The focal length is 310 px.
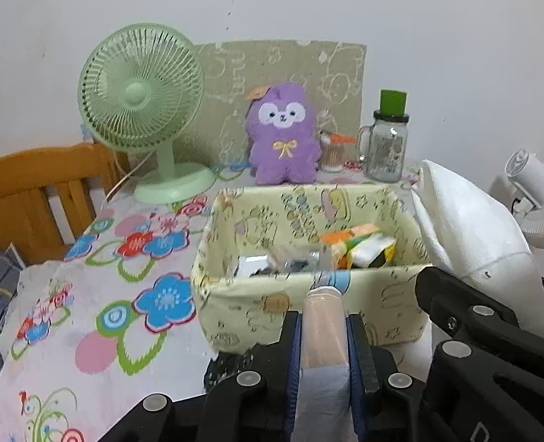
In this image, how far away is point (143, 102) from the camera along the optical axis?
0.417m

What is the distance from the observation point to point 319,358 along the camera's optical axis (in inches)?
3.74

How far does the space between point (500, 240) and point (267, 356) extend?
0.091 meters

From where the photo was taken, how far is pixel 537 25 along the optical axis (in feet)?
1.586

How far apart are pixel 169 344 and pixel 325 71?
60.2 cm

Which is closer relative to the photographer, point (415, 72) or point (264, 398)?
point (264, 398)

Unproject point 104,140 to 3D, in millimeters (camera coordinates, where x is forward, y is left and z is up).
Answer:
(453, 289, 138)

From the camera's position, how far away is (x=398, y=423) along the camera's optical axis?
59 millimetres

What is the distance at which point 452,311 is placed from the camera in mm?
84

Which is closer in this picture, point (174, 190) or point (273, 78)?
point (174, 190)

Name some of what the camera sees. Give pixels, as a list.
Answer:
- yellow fabric box [302,292]
- beige-and-clear bag [322,341]

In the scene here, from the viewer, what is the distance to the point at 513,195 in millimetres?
764

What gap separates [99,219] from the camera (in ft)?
1.689

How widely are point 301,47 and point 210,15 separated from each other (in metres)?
0.214

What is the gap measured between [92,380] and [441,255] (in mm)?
313

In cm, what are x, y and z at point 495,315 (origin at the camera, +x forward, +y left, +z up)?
(6.9, -6.5, -2.7)

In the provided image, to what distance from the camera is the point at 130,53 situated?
1.249 feet

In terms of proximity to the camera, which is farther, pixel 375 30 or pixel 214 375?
pixel 375 30
